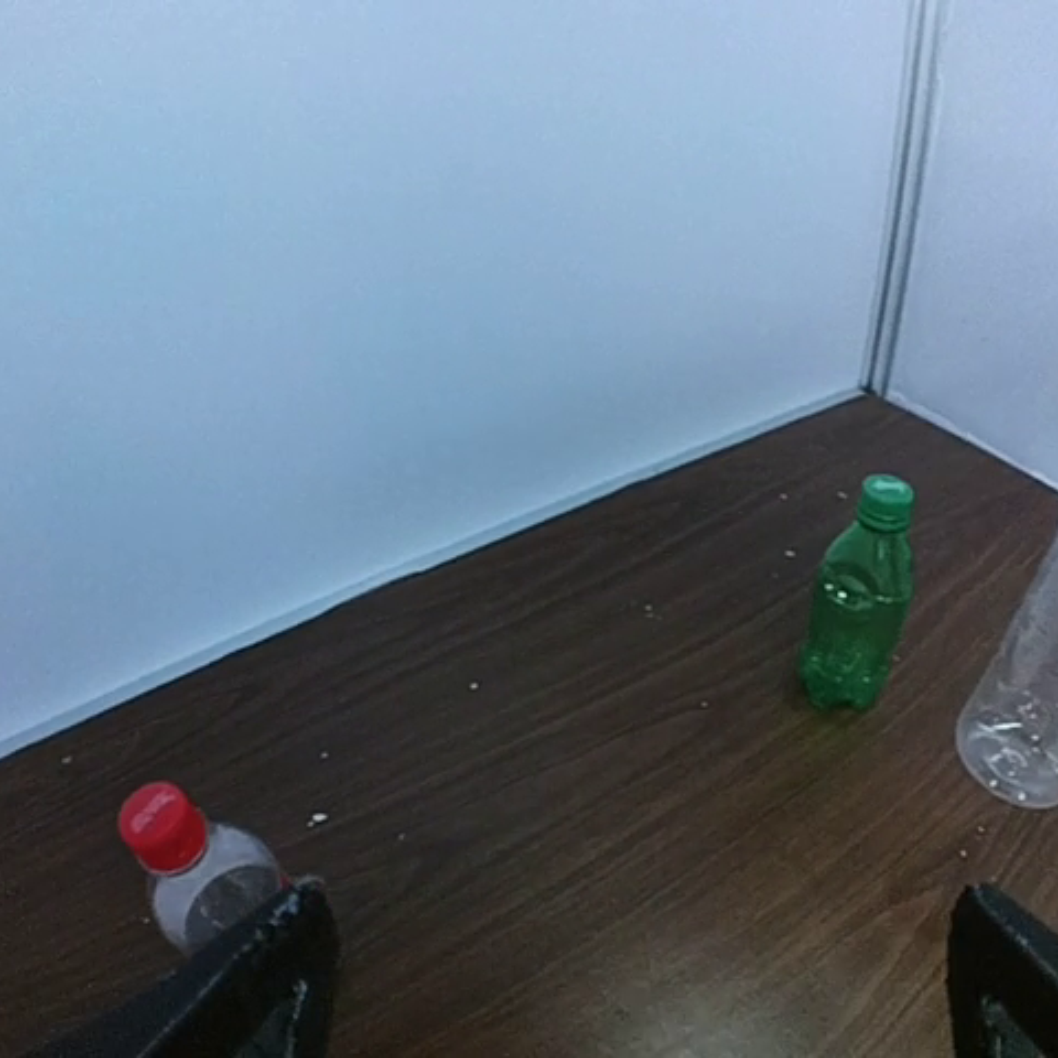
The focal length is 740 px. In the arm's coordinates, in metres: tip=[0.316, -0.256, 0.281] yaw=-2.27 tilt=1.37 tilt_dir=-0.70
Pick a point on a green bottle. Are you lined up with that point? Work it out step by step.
Green bottle: at (862, 596)
Where the gripper would land, going straight down: below the image
Gap right in the image ≈ 0.128 m
Gap up in the image ≈ 0.274 m
Image right, in the arm's axes = (cos(yaw), sin(yaw)) = (cos(-2.27), sin(-2.27)) = (-0.644, -0.765)
Image up, in the arm's axes = (-sin(yaw), cos(yaw)) = (0.765, -0.644)
Move = gap right × image right + gap up × image up = 0.128 × (-0.644, -0.765) + 0.274 × (0.765, -0.644) = (0.127, -0.274) m
New position = tip + move = (0.316, -0.256) + (0.127, -0.274) = (0.443, -0.530) m
Distance to move = √(0.127² + (-0.274)²) = 0.302 m
Lined up (within 0.02 m)? 0.302 ≥ 0.02, so no
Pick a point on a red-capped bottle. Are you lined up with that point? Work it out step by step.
Red-capped bottle: at (210, 871)
Where the gripper would land, going straight down: below the image
Gap right in the image ≈ -0.166 m
Gap up in the image ≈ 0.073 m
Image right, in the arm's axes = (cos(yaw), sin(yaw)) = (cos(-2.27), sin(-2.27)) = (-0.644, -0.765)
Image up, in the arm's axes = (-sin(yaw), cos(yaw)) = (0.765, -0.644)
Move = gap right × image right + gap up × image up = -0.166 × (-0.644, -0.765) + 0.073 × (0.765, -0.644) = (0.163, 0.080) m
New position = tip + move = (0.316, -0.256) + (0.163, 0.080) = (0.479, -0.176) m
Distance to move = √(0.163² + 0.080²) = 0.182 m
Lined up (within 0.02 m)? 0.182 ≥ 0.02, so no
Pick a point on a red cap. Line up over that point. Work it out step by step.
Red cap: at (162, 827)
Where the gripper would land, going straight down: below the image
Gap right in the image ≈ -0.171 m
Gap up in the image ≈ 0.071 m
Image right, in the arm's axes = (cos(yaw), sin(yaw)) = (cos(-2.27), sin(-2.27)) = (-0.644, -0.765)
Image up, in the arm's axes = (-sin(yaw), cos(yaw)) = (0.765, -0.644)
Move = gap right × image right + gap up × image up = -0.171 × (-0.644, -0.765) + 0.071 × (0.765, -0.644) = (0.164, 0.085) m
New position = tip + move = (0.316, -0.256) + (0.164, 0.085) = (0.480, -0.171) m
Distance to move = √(0.164² + 0.085²) = 0.185 m
Lined up to begin with (within 0.02 m)? 0.185 ≥ 0.02, so no
